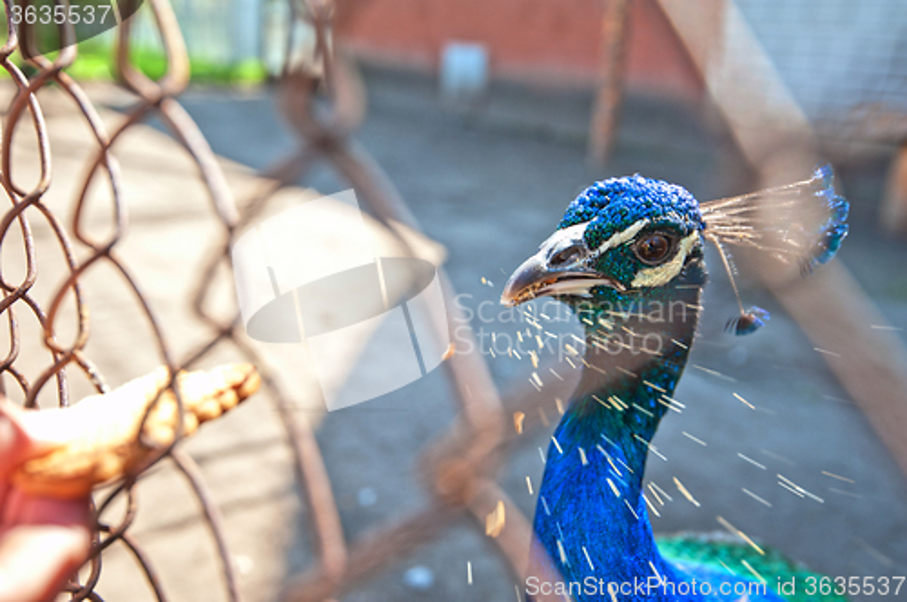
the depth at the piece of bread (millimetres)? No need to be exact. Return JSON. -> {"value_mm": 274}
